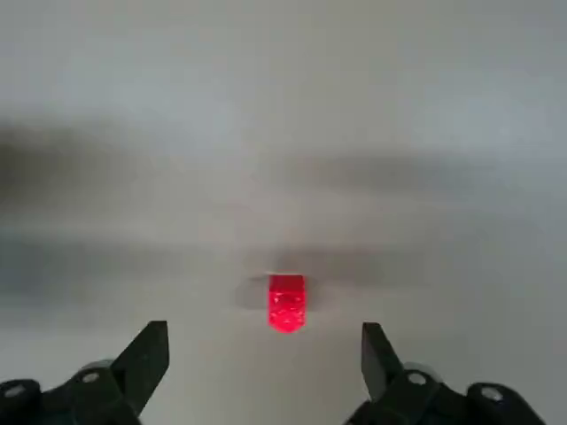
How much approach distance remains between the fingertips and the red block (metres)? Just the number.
0.124
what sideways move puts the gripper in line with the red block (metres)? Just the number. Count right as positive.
0.007
